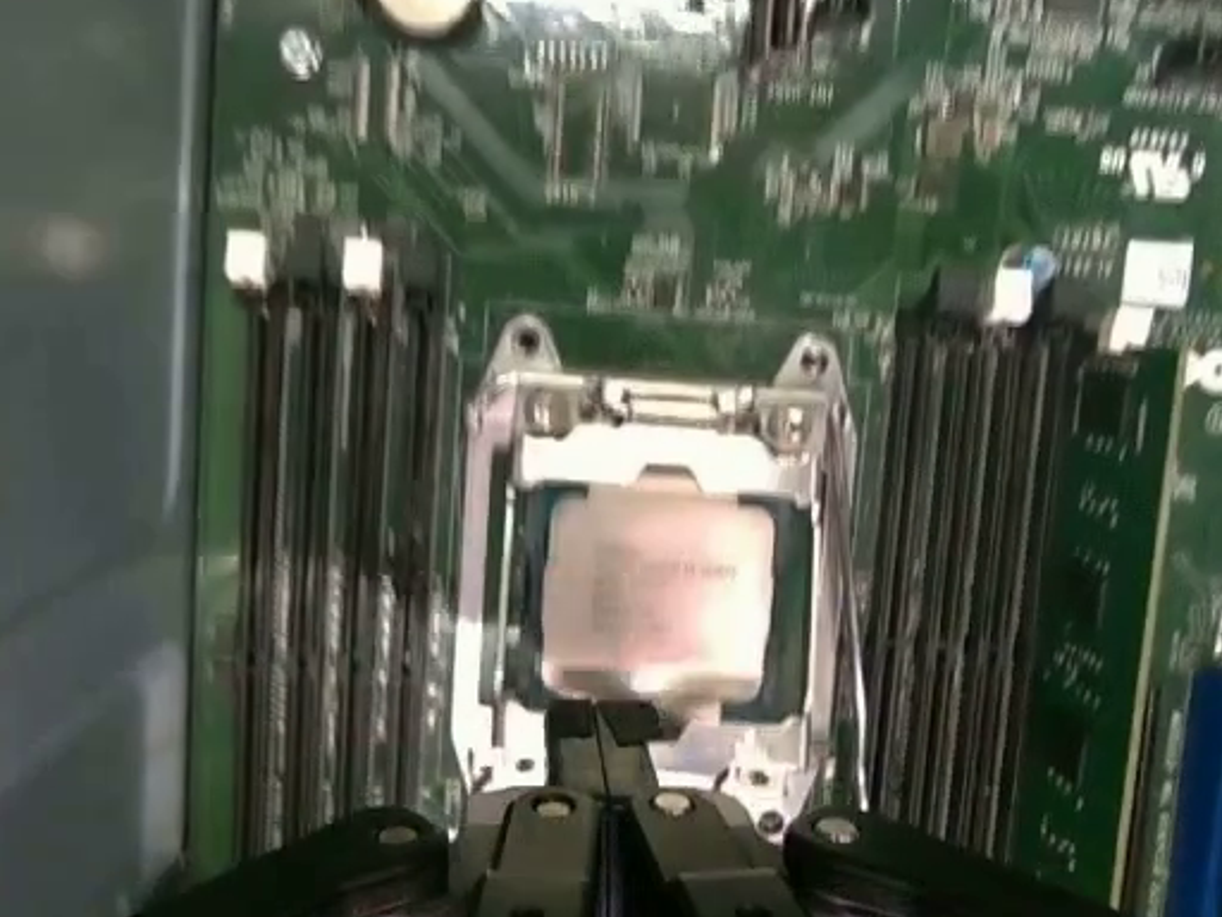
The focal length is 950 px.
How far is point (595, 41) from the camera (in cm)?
18.2
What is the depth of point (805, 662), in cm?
18.9
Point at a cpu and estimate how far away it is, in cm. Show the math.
Location: (657, 593)
Edge pixels: (541, 588), (773, 602)
Size in pixels = sqrt((773 - 541)**2 + (602 - 588)**2) = 232 px
Actual size ~ 4.5 cm
Distance from the camera = focal length * actual size / size in pixels = 950 * 4.5 / 232 = 18.4 cm
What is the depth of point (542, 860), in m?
0.101
